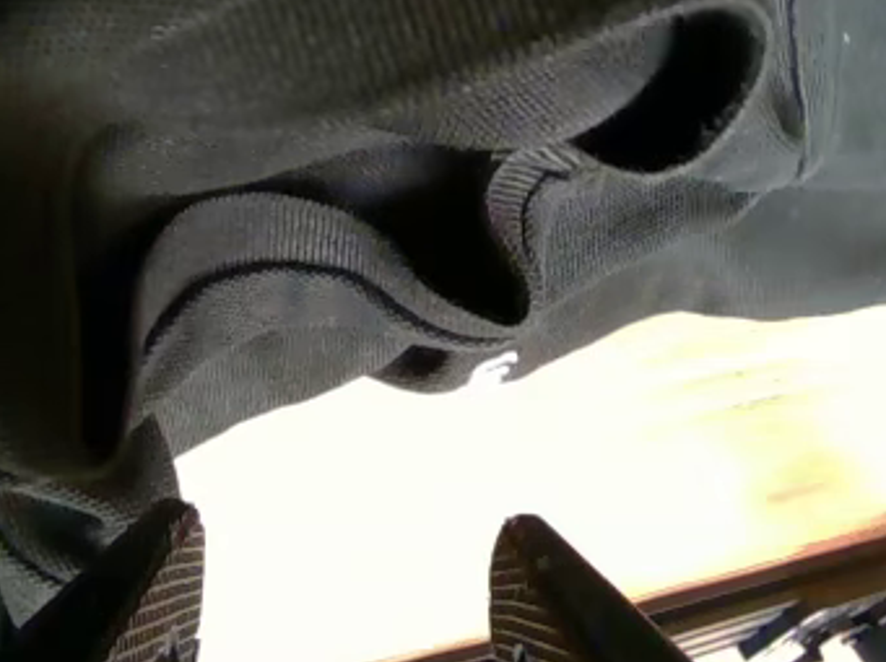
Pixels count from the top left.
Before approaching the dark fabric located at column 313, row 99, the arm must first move three millimetres left and forty-seven millimetres up.
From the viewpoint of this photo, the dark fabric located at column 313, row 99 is eighty-nine millimetres away.
